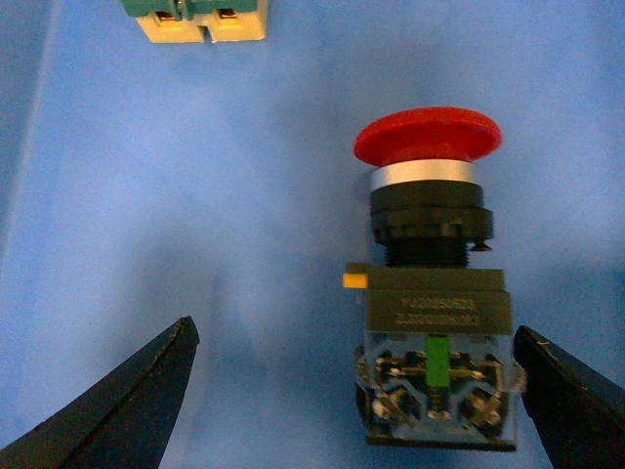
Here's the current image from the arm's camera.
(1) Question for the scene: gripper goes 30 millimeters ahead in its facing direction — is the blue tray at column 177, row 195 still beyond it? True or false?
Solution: True
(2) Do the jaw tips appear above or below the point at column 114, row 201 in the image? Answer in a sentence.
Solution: The jaw tips appear below the point at column 114, row 201 in the image.
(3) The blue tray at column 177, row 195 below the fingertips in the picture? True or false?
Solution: False.
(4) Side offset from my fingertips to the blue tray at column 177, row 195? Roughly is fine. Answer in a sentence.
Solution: The lateral shift required before the jaws line up with the blue tray at column 177, row 195 is 2 inches left.
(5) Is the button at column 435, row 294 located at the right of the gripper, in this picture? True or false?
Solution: True
